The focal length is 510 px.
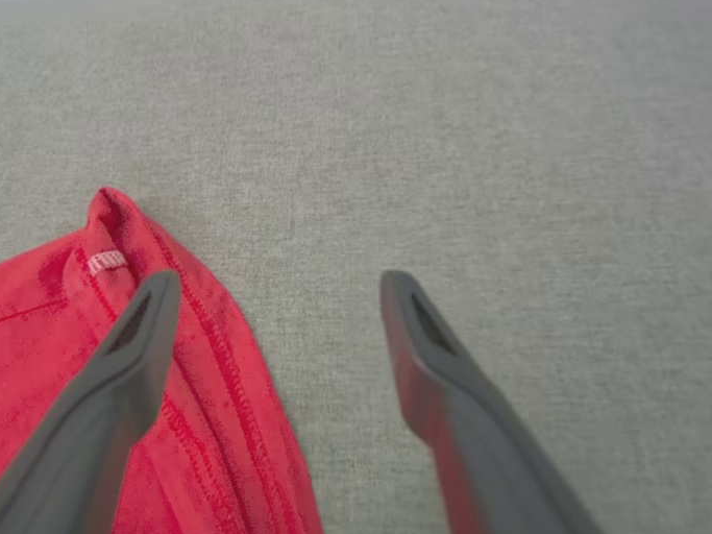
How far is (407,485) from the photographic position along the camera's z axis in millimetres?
169

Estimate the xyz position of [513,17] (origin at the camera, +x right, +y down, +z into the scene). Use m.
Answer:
(0.085, -0.137, 0.290)

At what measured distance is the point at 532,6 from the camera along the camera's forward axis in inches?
11.62

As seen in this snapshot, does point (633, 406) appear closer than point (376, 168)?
Yes

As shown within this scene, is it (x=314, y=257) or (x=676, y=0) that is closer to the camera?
(x=314, y=257)

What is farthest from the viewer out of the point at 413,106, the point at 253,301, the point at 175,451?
the point at 413,106

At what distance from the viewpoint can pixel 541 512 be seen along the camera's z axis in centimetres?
6.7

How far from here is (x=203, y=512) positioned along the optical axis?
154 millimetres

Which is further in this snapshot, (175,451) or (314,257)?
(314,257)

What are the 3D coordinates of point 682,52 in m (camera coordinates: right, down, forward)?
(0.161, -0.107, 0.273)

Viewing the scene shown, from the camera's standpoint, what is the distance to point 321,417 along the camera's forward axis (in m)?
0.178

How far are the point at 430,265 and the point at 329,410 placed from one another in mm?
68

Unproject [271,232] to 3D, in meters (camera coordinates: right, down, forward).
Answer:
(-0.036, -0.015, 0.213)

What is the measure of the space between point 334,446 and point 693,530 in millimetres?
109

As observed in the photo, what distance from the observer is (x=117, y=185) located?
0.227 meters

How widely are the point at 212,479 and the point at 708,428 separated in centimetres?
15.9

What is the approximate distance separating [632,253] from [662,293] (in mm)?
18

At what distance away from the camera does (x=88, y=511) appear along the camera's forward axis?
0.061 m

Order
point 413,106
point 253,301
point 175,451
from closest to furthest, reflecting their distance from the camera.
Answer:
point 175,451 → point 253,301 → point 413,106

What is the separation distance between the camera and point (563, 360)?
18.9 centimetres

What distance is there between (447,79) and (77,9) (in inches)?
10.43

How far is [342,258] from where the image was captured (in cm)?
20.7

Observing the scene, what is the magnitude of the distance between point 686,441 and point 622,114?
145mm
